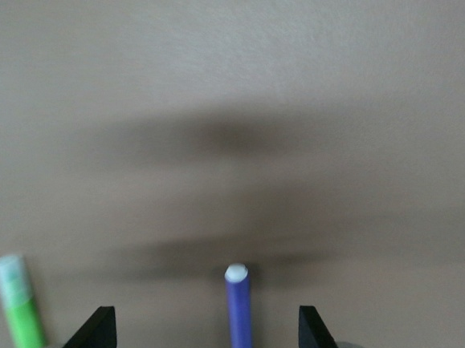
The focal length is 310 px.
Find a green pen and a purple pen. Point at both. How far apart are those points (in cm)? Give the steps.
Green pen: at (18, 315), depth ≈ 22.5 cm
Purple pen: at (239, 321), depth ≈ 21.3 cm
Gap in the image plane ≈ 16.1 cm
Depth gap = 22.5 - 21.3 = 1.2 cm
Straight-line distance = sqrt(gap in the image plane^2 + depth gap^2) = sqrt(16.1^2 + 1.2^2) = 16.1 cm
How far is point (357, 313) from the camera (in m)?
0.219
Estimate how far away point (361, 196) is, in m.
0.189
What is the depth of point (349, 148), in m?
0.179
